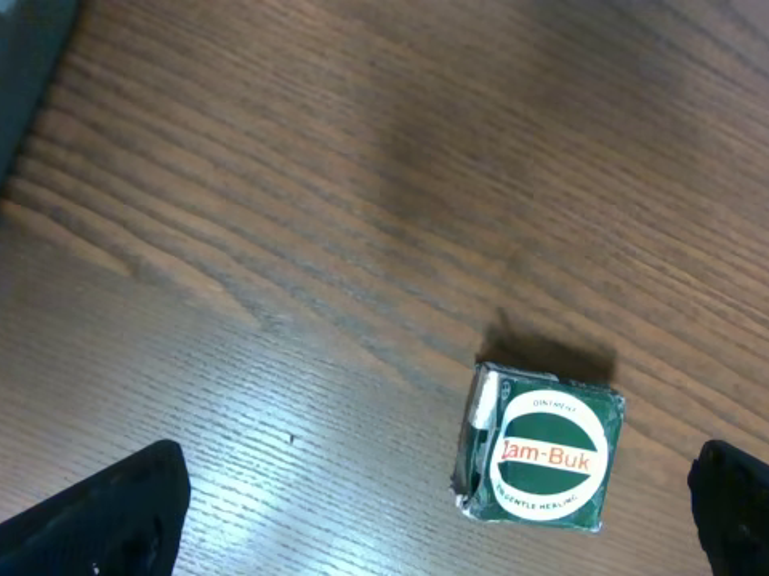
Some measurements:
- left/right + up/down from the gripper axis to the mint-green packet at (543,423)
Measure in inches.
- right 1.8 in, then down 2.9 in
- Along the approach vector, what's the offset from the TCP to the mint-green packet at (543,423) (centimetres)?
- approximately 10.0 cm
